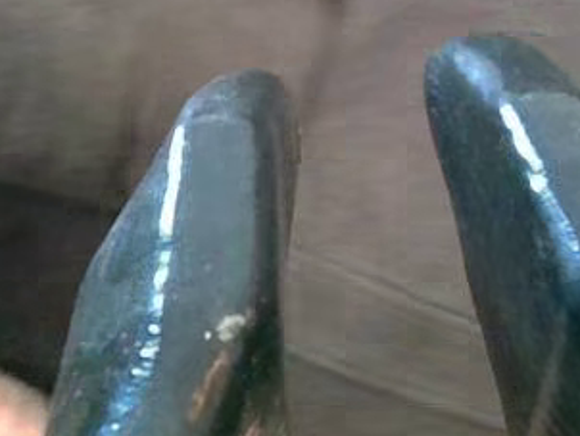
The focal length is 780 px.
What's the depth of pixel x=327, y=271 in this frame? Tell me briefly. Depth: 321mm.
In this picture, how far from the camera is pixel x=254, y=241? Tell me briefly. Roughly 62mm from the viewpoint.
Tell me how far into the scene pixel x=521, y=87 sits, measured from the camera. Tell me briefly. About 74mm.
What is the Euclidean distance between pixel x=248, y=200 and pixel x=254, y=241? Tell me briefly. Around 4mm.
100mm: is pixel x=108, y=148 farther than that from the camera? Yep
Estimate the camera's range to pixel x=45, y=173. Tell me briefly. Approximately 269mm.
